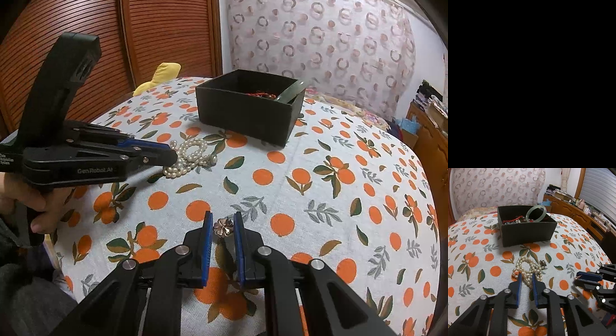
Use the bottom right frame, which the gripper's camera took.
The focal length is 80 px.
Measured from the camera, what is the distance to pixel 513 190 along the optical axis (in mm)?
1479

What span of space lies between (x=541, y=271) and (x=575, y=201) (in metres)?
2.02

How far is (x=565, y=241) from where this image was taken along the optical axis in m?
0.23

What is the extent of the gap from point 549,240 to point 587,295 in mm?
172

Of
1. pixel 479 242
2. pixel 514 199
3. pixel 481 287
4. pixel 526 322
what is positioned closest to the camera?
pixel 526 322

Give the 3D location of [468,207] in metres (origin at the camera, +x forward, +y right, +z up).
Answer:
(1.233, -1.509, 1.135)

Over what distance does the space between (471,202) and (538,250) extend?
2.12 metres

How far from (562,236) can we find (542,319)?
23.6 centimetres

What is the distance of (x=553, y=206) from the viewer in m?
1.67

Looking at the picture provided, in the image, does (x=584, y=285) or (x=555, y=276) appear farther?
(x=555, y=276)

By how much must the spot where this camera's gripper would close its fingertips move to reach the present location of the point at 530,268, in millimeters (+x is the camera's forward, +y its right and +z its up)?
(17, 6, 10)

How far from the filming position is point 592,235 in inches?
48.35

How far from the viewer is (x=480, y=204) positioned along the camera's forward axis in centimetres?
137.8

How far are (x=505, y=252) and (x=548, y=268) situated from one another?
0.10 metres

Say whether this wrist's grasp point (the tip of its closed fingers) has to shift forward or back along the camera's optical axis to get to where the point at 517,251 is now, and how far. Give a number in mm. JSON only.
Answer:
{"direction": "forward", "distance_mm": 40}

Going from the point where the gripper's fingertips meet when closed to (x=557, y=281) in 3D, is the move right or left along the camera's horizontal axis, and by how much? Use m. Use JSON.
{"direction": "right", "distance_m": 0.057}

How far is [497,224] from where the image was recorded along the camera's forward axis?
22.7 centimetres

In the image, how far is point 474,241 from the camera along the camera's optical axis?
16.2cm

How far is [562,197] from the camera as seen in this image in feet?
4.47

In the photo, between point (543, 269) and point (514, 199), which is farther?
point (514, 199)

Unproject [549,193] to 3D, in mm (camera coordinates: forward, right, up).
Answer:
(1701, 504, 1613)

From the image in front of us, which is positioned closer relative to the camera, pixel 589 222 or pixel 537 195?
pixel 589 222

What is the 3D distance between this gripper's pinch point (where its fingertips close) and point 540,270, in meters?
0.03

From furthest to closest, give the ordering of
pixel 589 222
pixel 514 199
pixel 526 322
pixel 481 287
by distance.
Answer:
pixel 514 199
pixel 589 222
pixel 481 287
pixel 526 322

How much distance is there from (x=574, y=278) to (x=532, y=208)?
9.18 inches

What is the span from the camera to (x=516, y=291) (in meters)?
0.08

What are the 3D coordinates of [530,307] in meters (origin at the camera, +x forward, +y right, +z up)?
(0.099, 0.000, -0.084)
